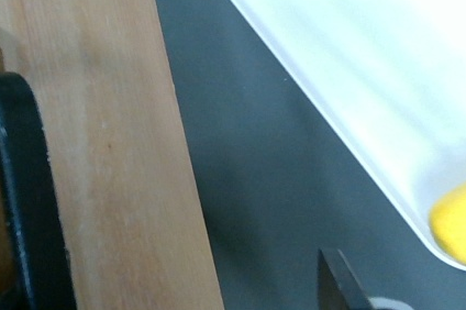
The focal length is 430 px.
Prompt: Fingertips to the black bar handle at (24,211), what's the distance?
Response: The gap is 0.065m.

